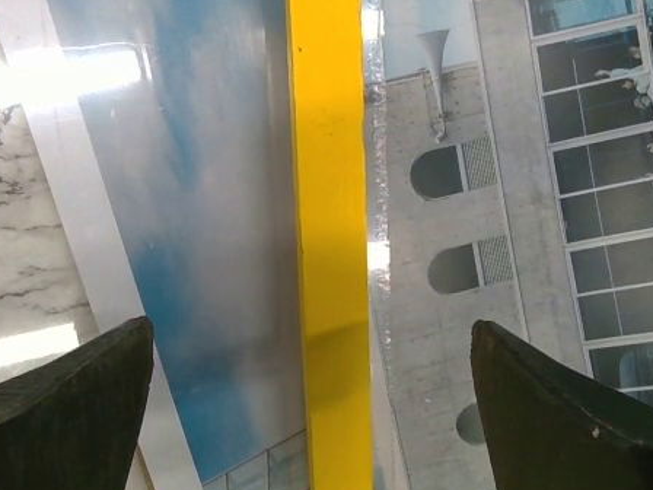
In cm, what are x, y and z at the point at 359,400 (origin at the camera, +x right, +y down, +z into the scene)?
(1.1, 5.0, 18.2)

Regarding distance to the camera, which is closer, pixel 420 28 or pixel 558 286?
pixel 420 28

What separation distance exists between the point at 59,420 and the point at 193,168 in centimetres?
9.8

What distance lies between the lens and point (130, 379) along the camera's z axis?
13.1 centimetres

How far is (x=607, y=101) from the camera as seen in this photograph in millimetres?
209

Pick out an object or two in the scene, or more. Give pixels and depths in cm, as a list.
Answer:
- yellow bar (330, 197): 16.9 cm

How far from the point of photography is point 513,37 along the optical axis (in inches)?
7.73

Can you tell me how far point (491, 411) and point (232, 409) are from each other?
101mm

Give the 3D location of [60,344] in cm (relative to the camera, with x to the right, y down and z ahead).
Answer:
(-8.3, 3.1, 17.9)

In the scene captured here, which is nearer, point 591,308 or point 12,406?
point 12,406

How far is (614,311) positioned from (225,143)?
0.540ft

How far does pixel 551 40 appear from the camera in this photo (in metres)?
0.200

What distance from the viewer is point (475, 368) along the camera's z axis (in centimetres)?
14.2

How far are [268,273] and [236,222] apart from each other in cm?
2.0

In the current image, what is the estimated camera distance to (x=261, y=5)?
0.176m

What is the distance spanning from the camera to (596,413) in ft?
0.274

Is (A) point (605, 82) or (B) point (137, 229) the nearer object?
(B) point (137, 229)

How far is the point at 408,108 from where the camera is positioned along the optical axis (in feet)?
0.626
